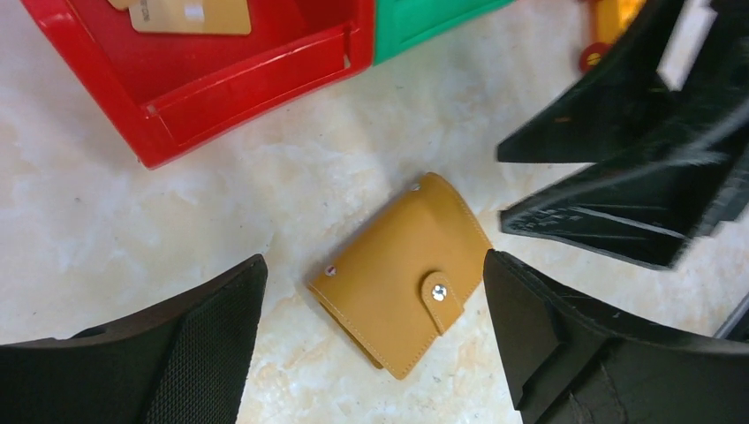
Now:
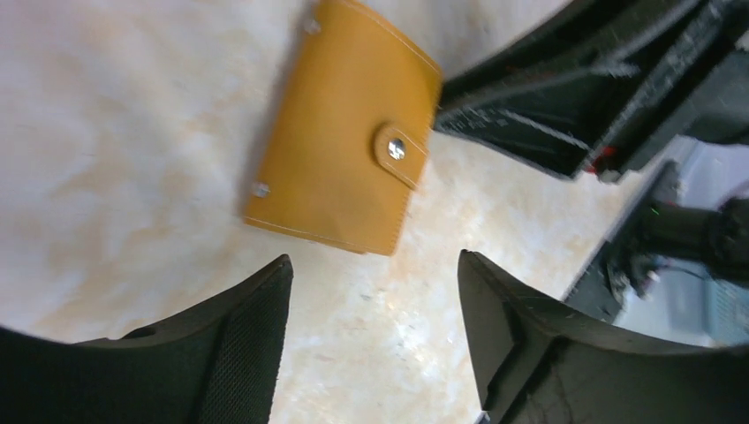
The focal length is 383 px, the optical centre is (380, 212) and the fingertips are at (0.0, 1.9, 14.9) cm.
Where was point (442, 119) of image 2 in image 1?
[509, 222]
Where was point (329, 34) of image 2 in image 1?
[423, 194]
